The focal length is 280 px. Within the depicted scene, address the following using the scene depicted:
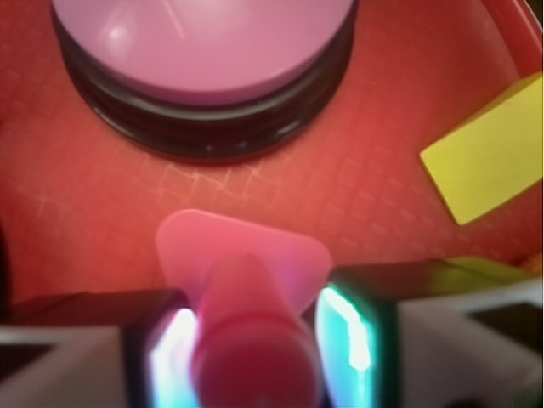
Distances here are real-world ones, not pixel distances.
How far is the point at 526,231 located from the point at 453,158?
48 millimetres

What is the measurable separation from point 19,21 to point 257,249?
0.111 meters

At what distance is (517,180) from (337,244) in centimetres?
6.6

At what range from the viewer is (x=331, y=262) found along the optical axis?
90 mm

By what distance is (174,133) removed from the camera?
68 mm

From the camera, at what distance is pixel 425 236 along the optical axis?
94 mm

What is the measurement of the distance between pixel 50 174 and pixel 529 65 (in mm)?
184

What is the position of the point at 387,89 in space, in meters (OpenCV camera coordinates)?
(0.045, -0.041, 0.095)

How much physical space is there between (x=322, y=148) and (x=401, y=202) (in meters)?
0.033

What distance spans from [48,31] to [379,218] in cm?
12.6

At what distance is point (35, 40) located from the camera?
82 mm

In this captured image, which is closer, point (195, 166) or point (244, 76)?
point (244, 76)

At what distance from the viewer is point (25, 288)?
80mm

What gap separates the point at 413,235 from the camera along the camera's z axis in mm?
94

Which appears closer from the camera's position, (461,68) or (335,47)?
(335,47)

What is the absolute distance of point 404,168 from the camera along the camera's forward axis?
0.094 meters

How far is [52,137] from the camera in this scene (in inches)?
3.24

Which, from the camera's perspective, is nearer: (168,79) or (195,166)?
(168,79)

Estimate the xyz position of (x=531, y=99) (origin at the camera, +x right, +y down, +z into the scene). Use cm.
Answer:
(9.2, -3.6, 8.3)

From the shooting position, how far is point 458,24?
100 millimetres

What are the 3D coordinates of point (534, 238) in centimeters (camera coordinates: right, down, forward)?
(11.0, 1.2, 10.1)
